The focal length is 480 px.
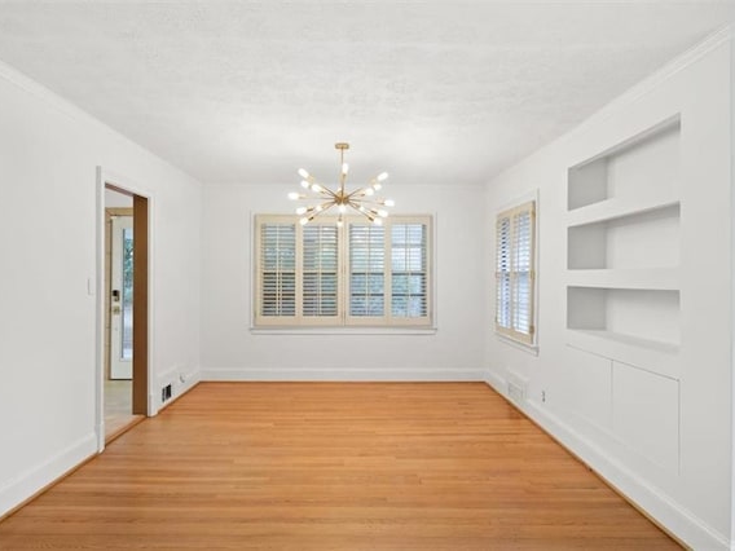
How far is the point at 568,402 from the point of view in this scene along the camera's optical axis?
3888mm

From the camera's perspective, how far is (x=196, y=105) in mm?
3248

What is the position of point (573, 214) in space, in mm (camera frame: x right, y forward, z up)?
(1637, 3842, 488)

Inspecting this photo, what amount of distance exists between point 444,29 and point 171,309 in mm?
4049

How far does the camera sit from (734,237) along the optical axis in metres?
2.28

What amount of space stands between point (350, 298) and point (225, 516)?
3650 millimetres

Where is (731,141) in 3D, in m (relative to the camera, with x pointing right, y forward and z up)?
(1.71, 2.30, 0.63)

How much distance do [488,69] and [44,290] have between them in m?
3.05

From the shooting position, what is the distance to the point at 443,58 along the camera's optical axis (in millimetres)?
2581

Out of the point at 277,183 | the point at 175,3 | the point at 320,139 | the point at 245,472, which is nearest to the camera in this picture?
the point at 175,3

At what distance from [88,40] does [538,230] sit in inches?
148

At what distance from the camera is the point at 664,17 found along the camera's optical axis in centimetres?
221

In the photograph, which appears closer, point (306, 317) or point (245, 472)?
point (245, 472)

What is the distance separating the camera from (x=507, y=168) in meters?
5.28

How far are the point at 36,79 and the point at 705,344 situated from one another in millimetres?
4014

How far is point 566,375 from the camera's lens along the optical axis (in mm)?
3959

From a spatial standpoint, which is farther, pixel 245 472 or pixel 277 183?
pixel 277 183

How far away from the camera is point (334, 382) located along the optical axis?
20.0 feet

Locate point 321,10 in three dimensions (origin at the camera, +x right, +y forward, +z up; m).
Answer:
(-0.20, 2.10, 1.17)

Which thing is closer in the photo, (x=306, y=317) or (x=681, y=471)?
(x=681, y=471)

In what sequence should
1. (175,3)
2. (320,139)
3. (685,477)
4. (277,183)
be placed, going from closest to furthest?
(175,3)
(685,477)
(320,139)
(277,183)

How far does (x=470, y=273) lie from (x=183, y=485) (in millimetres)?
4249

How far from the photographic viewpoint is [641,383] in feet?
9.77
